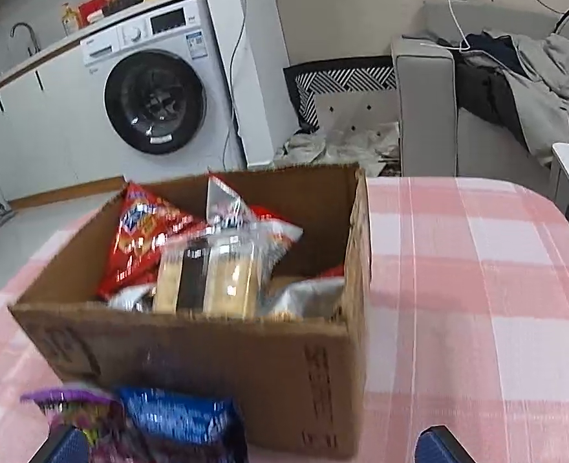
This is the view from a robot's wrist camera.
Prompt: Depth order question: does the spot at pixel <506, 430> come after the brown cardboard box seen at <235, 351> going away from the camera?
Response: Yes

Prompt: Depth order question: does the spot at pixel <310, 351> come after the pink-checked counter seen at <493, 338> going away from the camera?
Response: No

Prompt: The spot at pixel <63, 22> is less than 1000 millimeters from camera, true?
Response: No

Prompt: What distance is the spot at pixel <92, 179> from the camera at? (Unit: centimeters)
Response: 222.8 centimeters

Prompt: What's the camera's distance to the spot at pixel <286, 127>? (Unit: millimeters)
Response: 2013 millimeters

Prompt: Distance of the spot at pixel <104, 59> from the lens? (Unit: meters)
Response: 1.679 meters

